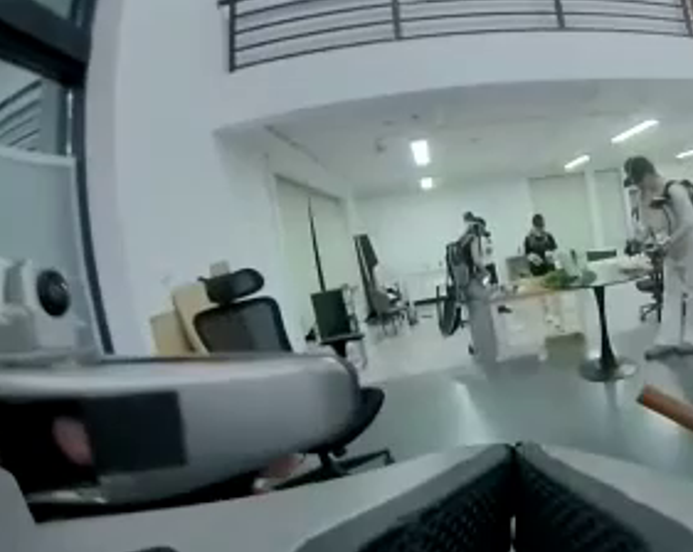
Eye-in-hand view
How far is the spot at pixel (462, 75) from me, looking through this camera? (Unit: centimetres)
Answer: 309 centimetres
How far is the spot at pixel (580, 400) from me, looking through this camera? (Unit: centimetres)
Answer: 218 centimetres
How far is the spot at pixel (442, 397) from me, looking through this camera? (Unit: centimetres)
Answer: 302 centimetres
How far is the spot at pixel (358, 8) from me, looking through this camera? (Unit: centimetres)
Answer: 336 centimetres
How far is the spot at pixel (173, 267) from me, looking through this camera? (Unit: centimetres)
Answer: 298 centimetres
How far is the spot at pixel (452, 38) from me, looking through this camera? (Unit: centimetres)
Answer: 309 centimetres
